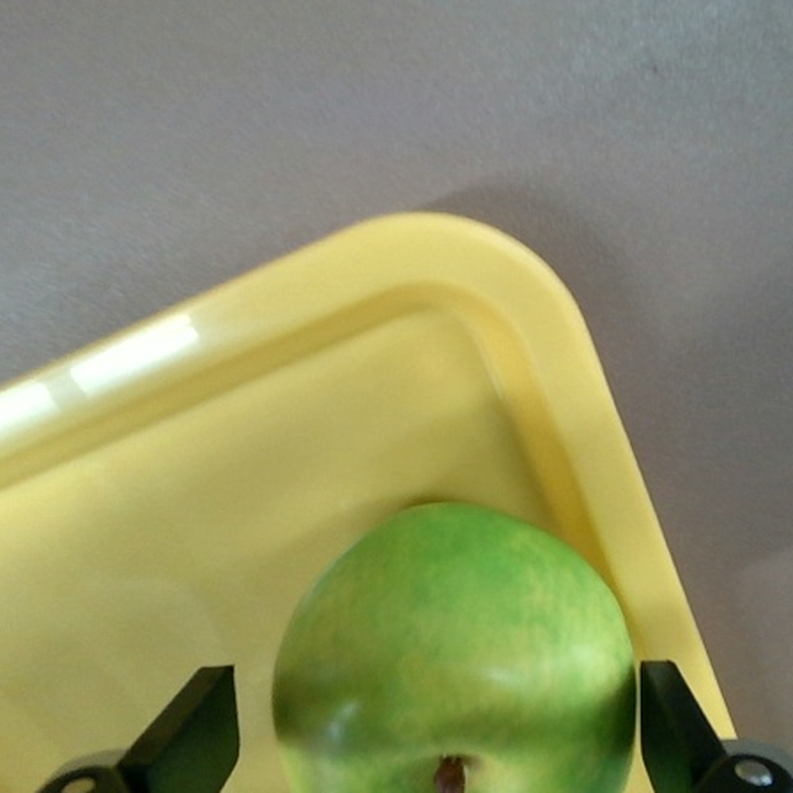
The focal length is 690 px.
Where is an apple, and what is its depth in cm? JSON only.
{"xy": [454, 673], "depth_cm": 12.7}
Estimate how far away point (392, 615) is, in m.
0.133
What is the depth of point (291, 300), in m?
0.138
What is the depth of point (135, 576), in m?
0.189
